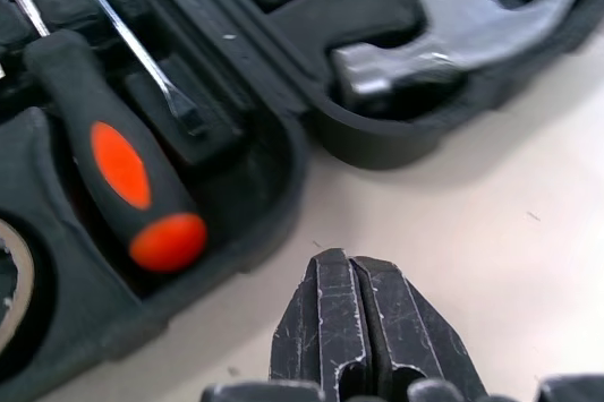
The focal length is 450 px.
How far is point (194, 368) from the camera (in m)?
0.14
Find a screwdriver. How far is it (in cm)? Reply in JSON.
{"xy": [139, 196], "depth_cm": 12.8}
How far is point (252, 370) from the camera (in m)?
0.14
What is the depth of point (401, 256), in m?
0.15
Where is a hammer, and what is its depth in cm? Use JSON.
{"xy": [462, 13], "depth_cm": 16.0}
